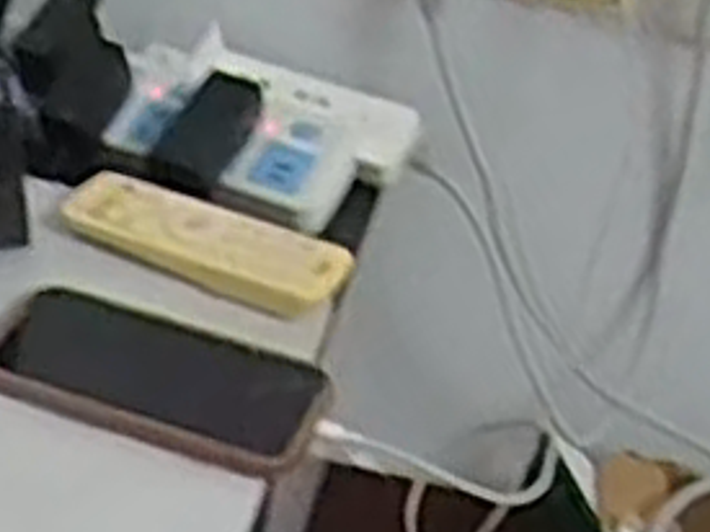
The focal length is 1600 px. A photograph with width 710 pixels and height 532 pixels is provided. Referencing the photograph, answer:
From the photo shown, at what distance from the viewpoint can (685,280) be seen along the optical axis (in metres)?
1.427

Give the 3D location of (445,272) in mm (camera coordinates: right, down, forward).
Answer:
(57, 4, 1026)

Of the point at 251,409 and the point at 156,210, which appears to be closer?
the point at 251,409

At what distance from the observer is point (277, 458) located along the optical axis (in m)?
0.751

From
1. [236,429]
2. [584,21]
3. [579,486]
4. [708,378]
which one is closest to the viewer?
[236,429]

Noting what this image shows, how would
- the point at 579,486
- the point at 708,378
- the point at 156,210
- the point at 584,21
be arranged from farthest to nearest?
the point at 708,378, the point at 579,486, the point at 584,21, the point at 156,210

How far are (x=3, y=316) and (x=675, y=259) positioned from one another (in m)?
0.751

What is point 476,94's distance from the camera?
1002mm

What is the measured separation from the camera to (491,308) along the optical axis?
101.1 cm

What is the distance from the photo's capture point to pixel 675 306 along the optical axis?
147.6cm

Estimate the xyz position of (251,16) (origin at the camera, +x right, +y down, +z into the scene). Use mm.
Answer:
(-74, -178, 1143)

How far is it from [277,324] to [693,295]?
0.721 meters

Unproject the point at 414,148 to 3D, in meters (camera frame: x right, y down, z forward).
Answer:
(0.036, -0.072, 0.990)

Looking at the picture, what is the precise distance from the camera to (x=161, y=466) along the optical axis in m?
0.738

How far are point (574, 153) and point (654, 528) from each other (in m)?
0.247

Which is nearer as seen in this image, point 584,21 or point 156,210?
point 156,210

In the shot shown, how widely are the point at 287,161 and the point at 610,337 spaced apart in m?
0.302

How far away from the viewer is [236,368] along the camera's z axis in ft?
2.521

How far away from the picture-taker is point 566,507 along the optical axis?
1.105 m

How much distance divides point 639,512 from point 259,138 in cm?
35.4

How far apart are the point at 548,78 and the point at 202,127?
22.2 centimetres

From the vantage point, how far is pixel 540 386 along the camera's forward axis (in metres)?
1.013

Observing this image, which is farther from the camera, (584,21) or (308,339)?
(584,21)
